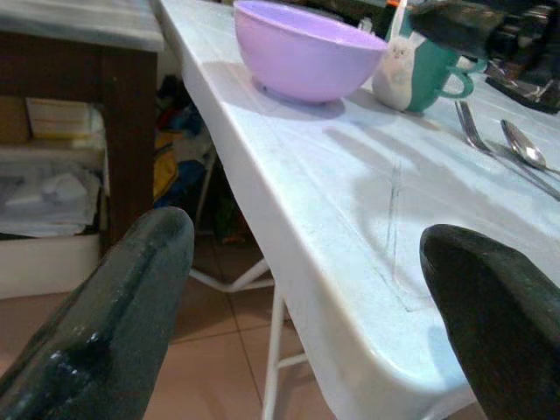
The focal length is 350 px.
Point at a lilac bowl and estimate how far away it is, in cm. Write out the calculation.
Pixel: (310, 57)
Edge pixels: (237, 36), (368, 76)
Apparent span = √((368 - 237)² + (76 - 36)²) = 137 px
Actual span ≈ 11.3 cm
Distance = focal length · actual span / apparent span = 350 · 11.3 / 137 = 28.9 cm
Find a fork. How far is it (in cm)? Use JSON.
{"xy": [475, 142], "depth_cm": 35.5}
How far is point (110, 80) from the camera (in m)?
0.40
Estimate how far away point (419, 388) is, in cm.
12.4
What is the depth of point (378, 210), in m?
0.21
